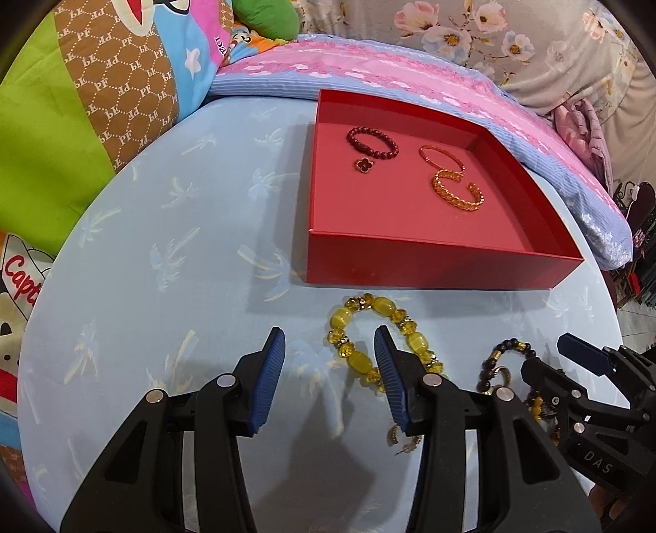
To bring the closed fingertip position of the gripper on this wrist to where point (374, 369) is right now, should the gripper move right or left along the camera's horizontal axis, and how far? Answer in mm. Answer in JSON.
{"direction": "right", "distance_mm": 26}

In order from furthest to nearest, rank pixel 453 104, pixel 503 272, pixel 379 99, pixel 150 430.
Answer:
pixel 453 104
pixel 379 99
pixel 503 272
pixel 150 430

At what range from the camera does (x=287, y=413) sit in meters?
0.113

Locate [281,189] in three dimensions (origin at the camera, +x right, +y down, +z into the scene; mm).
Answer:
(-40, -66, 206)

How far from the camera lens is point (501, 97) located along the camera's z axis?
2.207ft

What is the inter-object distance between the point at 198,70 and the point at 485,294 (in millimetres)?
480

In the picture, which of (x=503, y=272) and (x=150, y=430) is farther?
(x=503, y=272)

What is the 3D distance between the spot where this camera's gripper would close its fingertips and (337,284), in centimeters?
3.4

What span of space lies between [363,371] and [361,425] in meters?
0.031

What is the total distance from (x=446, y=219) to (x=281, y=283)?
6.03 inches

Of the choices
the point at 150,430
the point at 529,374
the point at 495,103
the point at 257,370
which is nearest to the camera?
the point at 150,430

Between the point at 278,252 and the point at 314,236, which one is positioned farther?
the point at 278,252

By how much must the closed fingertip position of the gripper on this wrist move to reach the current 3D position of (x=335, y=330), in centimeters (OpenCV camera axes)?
(0.4, 0.2, 0.9)

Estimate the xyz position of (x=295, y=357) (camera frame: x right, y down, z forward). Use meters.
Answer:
(-0.018, 0.050, 0.131)

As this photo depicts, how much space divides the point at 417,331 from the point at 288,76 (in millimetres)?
411

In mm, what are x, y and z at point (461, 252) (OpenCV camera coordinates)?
(73, -8, 126)

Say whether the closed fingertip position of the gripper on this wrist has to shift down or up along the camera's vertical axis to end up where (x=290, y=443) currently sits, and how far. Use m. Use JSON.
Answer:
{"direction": "down", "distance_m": 0.055}

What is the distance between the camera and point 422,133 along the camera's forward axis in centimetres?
29.0

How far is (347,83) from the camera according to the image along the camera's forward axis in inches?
12.71

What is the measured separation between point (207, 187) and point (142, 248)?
0.261 feet

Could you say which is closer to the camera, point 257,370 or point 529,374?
point 257,370

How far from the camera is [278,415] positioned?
0.368 feet

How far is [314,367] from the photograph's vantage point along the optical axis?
129mm

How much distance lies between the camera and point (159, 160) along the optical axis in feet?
0.708

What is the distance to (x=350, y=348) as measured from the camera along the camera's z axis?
134 millimetres

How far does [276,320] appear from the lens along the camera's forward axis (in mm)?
142

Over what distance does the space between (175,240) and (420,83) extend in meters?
0.563
